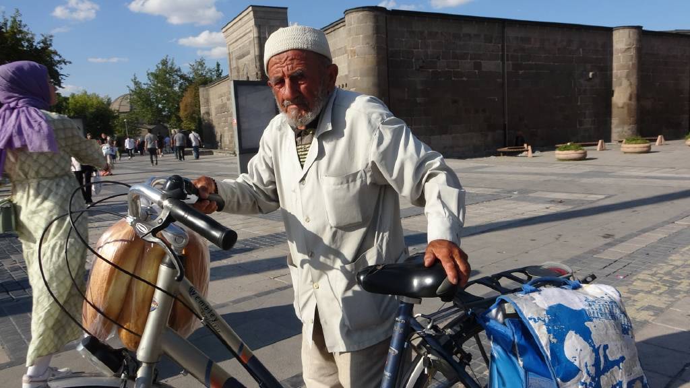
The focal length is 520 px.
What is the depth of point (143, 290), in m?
1.658
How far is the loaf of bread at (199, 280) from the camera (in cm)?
174.3
